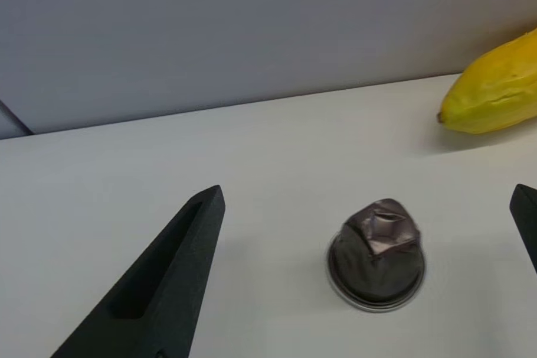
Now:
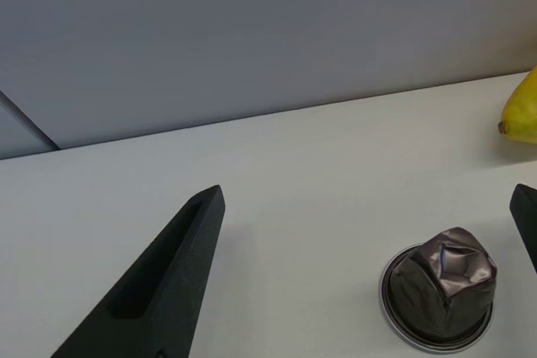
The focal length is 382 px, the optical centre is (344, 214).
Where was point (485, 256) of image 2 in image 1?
[410, 222]
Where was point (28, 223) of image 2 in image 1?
[2, 201]
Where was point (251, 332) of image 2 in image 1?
[210, 297]
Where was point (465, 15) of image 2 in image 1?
[411, 19]
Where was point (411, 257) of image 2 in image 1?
[347, 223]
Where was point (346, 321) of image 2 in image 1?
[296, 287]
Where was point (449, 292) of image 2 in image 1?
[376, 250]
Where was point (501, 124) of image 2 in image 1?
[439, 115]
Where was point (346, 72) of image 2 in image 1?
[305, 68]
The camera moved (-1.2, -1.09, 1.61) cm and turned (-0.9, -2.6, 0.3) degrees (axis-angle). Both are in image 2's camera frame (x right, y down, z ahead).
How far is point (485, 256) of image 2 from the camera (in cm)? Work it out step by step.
In image 1: (410, 222)
Lens distortion: small
With the camera's turn undone = (410, 222) rotated by (0.9, 2.6, -0.3) degrees = (428, 216)
Parallax in x = 428 - 485 = -57 px
Pixels from centre = 428 - 344 = 84 px
Depth = (focal length * move right - pixels from centre * move ahead) / parallax = (382 * (-1.2) - 84 * 1.61) / (-57) = (-458.4 - 135.24) / (-57) = -593.64 / (-57) = 10.4 cm
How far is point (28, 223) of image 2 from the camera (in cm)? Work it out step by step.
In image 1: (2, 201)
Lens distortion: small
With the camera's turn undone = (2, 201) rotated by (0.9, 2.6, -0.3) degrees = (32, 197)
Parallax in y = 197 - 223 = -26 px
Pixels from centre = 197 - 214 = -17 px
Depth = (focal length * move down - pixels from centre * move ahead) / parallax = (382 * (-1.09) - (-17) * 1.61) / (-26) = (-416.38 - (-27.37)) / (-26) = -389.01 / (-26) = 15.0 cm
